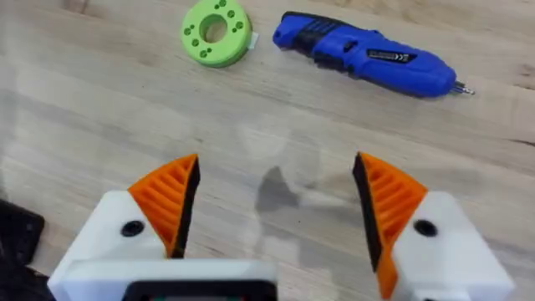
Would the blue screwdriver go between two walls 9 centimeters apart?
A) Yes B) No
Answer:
A
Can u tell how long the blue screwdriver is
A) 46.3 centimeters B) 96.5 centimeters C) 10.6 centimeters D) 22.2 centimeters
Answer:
D
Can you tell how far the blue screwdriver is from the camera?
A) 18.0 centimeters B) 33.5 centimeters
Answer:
B
